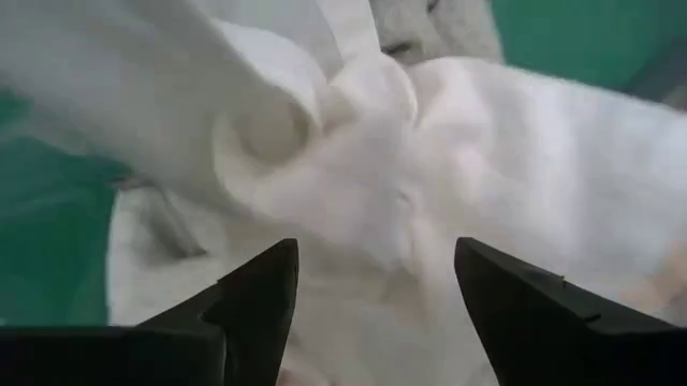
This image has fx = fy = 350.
Question: I need to know: is the spot at pixel (235, 323) over 10 centimeters from the camera?
A: No B: Yes
Answer: A

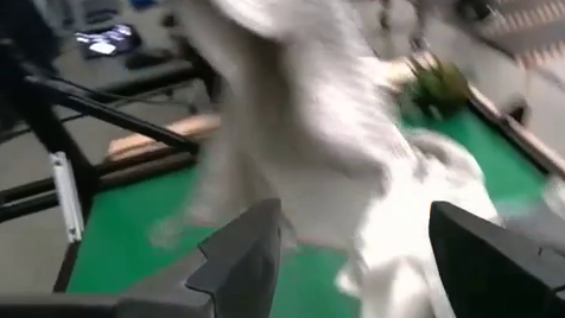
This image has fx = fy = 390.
Question: I need to know: is the spot at pixel (55, 286) over 130 centimeters from the camera?
A: No B: Yes
Answer: A

